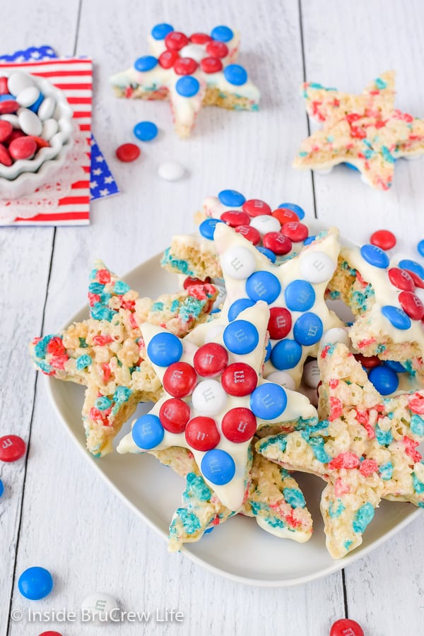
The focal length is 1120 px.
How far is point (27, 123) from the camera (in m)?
0.559
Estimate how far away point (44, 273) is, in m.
0.570
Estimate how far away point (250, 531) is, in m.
0.466
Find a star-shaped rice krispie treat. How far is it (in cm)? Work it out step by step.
Position in the image: (215, 400)
Endpoints: (220, 500), (224, 325)
Size in pixels = √((224 − 220)² + (500 − 325)²) = 175 px
Actual size ≈ 6.9 cm
Distance = focal length × actual size ÷ size in pixels = 1120 × 6.9 ÷ 175 = 44.2 cm
